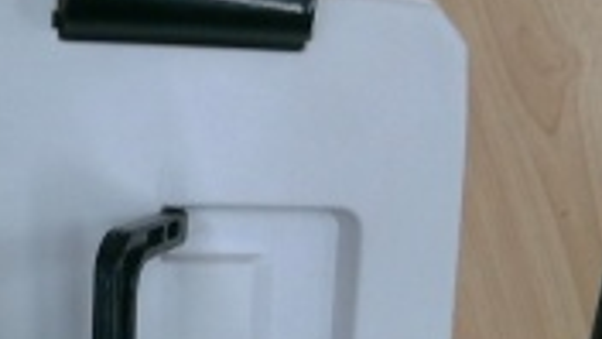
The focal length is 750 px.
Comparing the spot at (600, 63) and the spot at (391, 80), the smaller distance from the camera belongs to the spot at (391, 80).
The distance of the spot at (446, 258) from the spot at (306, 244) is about 4 centimeters.
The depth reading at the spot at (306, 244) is 22 centimeters.
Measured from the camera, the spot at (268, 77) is 21 centimeters away.
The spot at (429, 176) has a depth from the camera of 23 centimeters.
